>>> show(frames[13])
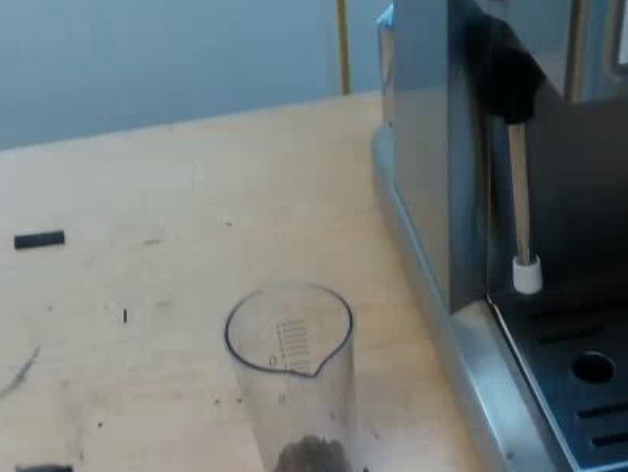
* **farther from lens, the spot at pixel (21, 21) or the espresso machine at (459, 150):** The spot at pixel (21, 21)
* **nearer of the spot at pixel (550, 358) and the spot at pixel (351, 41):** The spot at pixel (550, 358)
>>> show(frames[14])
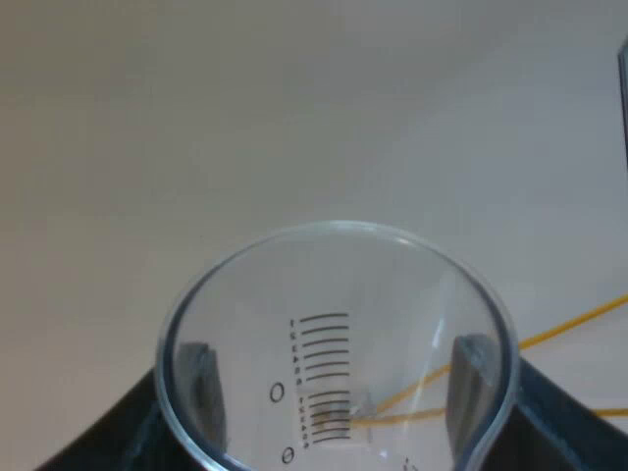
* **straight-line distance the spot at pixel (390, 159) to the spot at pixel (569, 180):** 11 inches
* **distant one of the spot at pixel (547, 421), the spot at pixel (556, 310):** The spot at pixel (556, 310)
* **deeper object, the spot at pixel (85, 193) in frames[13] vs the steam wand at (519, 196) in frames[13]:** The spot at pixel (85, 193) in frames[13]
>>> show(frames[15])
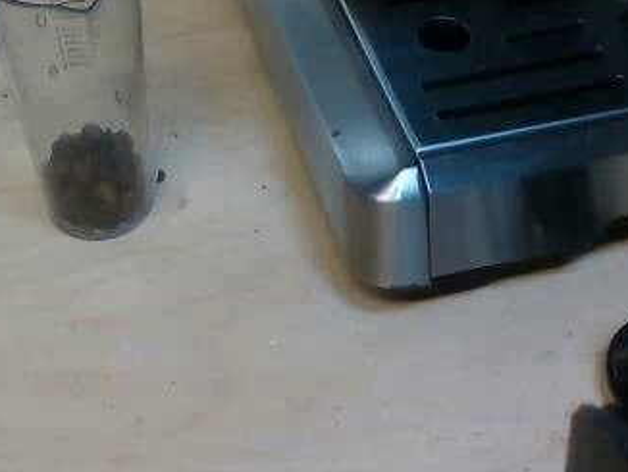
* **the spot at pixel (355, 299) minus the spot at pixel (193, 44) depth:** -4 inches
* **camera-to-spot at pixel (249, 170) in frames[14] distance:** 32 inches
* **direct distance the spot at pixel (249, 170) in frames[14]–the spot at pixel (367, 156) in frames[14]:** 7 inches
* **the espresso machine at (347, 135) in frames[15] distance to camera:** 16 inches
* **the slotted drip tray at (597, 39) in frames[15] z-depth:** 17 inches
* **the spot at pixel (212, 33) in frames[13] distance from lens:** 44 inches
